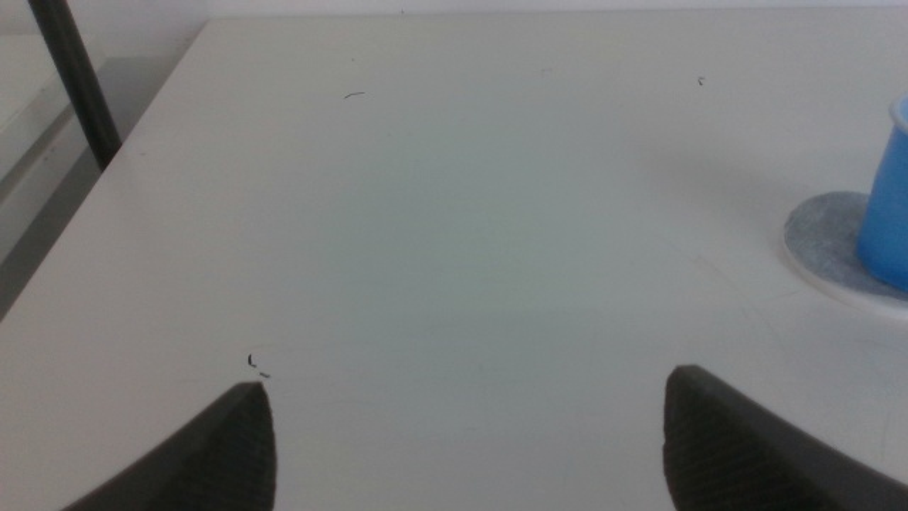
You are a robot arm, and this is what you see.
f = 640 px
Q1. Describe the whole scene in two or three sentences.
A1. A mostly bare, pale tabletop with a few small dark marks fills most of the view. At the right edge, a blue cup-like object, partly cut off, stands on a round grey disc. Two dark gripper fingers reach in from the bottom, and a dark pole is at the upper left.

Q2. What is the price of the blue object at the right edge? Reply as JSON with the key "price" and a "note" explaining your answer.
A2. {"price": null, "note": "The photo doesn't show what the blue object cost, so I can't tell."}

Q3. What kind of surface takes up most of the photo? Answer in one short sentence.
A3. It is a flat, pale tabletop with a few small dark marks.

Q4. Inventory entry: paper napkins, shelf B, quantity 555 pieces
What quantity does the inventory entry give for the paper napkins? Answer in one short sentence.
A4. The entry gives a quantity of 555 pieces.

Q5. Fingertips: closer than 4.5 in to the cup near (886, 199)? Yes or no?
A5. no

